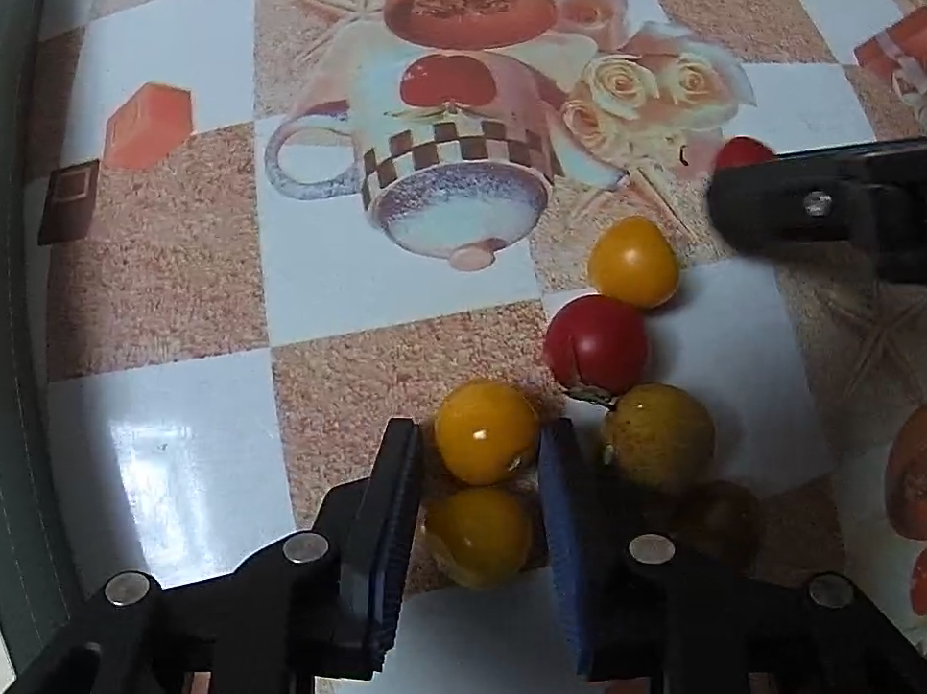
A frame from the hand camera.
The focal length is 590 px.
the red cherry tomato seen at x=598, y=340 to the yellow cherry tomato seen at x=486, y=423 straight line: 29 mm
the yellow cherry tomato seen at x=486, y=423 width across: 20 mm
